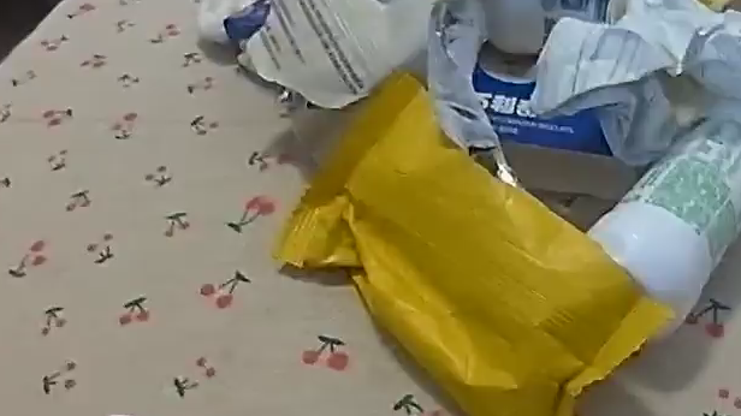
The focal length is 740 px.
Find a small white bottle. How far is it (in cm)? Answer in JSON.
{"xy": [670, 230], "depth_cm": 19.6}
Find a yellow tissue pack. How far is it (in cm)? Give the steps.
Position in the image: (497, 296)
Edge pixels: (407, 351), (538, 201)
Size in pixels = √((538 - 407)² + (351 - 201)²) = 199 px
Actual size ≈ 5.2 cm
Depth = focal length · actual size / size in pixels = 740 · 5.2 / 199 = 19.3 cm
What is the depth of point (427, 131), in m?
0.21
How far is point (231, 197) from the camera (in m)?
0.25
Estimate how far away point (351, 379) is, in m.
0.20
